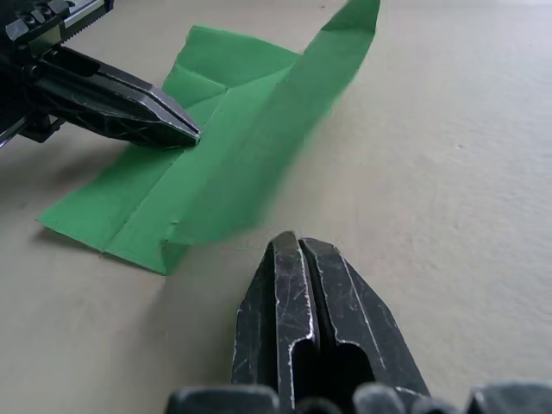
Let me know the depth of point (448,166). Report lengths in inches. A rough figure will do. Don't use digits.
Five inches
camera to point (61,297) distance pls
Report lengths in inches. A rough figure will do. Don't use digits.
Five inches
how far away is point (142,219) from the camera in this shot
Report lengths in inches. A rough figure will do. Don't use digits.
Five inches
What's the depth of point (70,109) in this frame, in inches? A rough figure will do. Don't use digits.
Six inches
